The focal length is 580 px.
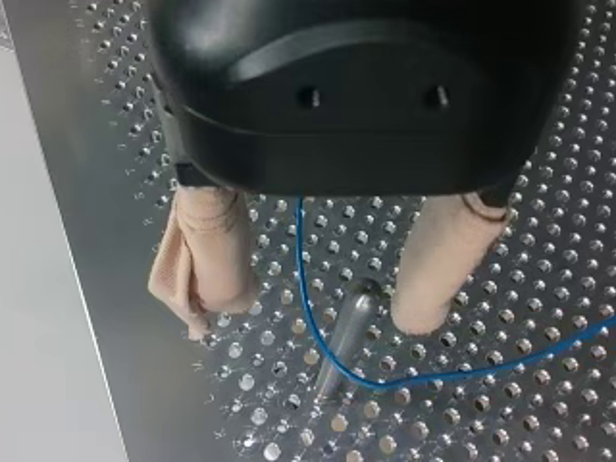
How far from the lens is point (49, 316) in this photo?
34.7 centimetres

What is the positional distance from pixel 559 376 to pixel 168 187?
0.269 meters

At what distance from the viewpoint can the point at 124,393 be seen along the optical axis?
324 mm

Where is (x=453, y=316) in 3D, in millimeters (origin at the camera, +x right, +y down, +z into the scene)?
(89, 53, 360)

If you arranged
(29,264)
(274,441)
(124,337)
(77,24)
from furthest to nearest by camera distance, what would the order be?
1. (77,24)
2. (29,264)
3. (124,337)
4. (274,441)

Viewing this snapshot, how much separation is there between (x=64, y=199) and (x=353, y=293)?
25.7 centimetres

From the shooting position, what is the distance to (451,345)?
350mm

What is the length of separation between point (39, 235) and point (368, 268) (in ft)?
0.691

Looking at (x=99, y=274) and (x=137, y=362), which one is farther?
(x=99, y=274)

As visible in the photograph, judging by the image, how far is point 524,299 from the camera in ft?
1.198

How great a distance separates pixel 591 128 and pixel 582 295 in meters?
0.133

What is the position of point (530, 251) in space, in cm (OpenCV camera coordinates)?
(14.3, 1.3, 38.1)

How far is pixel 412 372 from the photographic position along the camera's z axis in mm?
340

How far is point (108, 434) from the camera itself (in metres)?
0.318

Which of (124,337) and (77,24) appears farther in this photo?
(77,24)

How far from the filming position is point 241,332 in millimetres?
348

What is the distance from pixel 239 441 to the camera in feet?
1.038

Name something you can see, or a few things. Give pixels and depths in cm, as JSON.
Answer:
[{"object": "metal post", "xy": [341, 341], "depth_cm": 22.3}]
